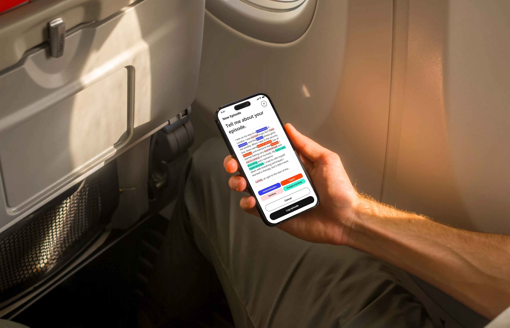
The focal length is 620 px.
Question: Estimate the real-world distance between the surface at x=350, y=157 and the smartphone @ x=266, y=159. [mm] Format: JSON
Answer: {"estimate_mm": 130}

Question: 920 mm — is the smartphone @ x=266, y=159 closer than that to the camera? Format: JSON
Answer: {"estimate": true}

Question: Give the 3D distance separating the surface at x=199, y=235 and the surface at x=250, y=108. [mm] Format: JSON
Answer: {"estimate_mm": 177}

